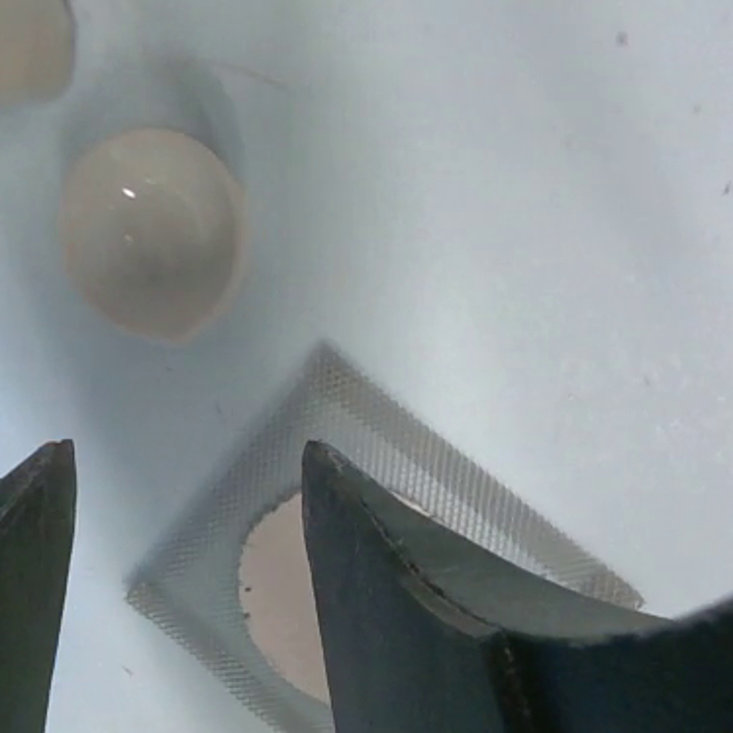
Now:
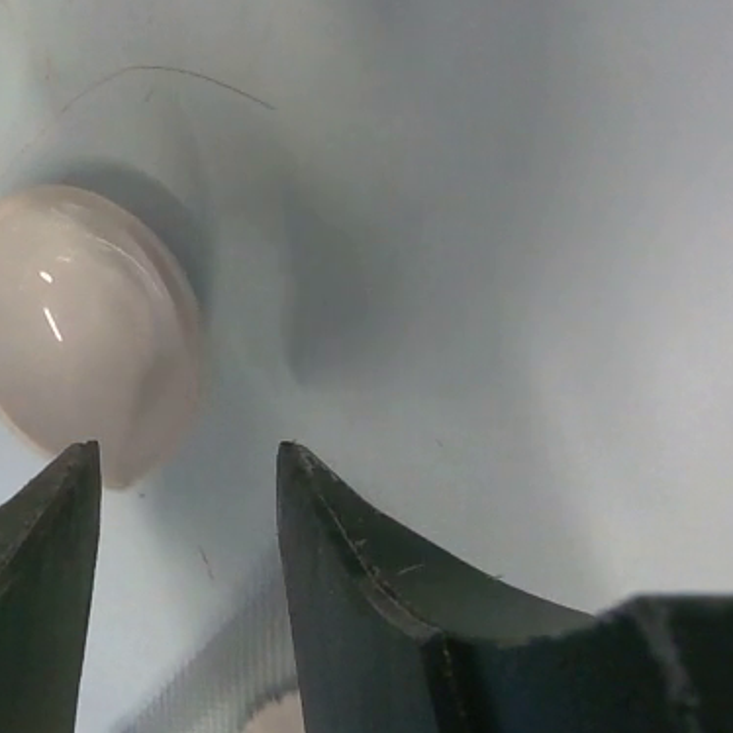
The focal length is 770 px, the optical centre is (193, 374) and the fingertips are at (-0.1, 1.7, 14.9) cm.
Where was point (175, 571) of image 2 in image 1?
[194, 426]
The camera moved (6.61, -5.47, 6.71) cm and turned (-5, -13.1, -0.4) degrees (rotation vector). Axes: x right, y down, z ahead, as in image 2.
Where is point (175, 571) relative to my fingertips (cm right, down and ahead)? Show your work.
Same point in image 1: (194, 426)
Lens distortion: small
Corrected for the turn = (194, 426) rotated by (5, 13.1, 0.4) degrees = (373, 360)
Disparity in y = 360 - 571 = -211 px
Pixels from centre = 360 - 374 = -14 px
Depth = (focal length × move down - pixels from centre × move ahead) / disparity = (770 × (-5.47) - (-14) × 6.71) / (-211) = (-4211.9 - (-93.94)) / (-211) = -4117.96 / (-211) = 19.5 cm
Right of the camera = (x - centre x) × depth / focal length = (175 - 193) × 19.5 / 770 = -0.5 cm
Down from the camera = (y - centre y) × depth / focal length = (571 - 374) × 19.5 / 770 = 5.0 cm
Offset = (right, down, depth) - fingertips = (-0.5, 5.0, 19.5) - (-0.1, 1.7, 14.9) = (-0.4, 3.3, 4.6) cm
Between the fingers? no
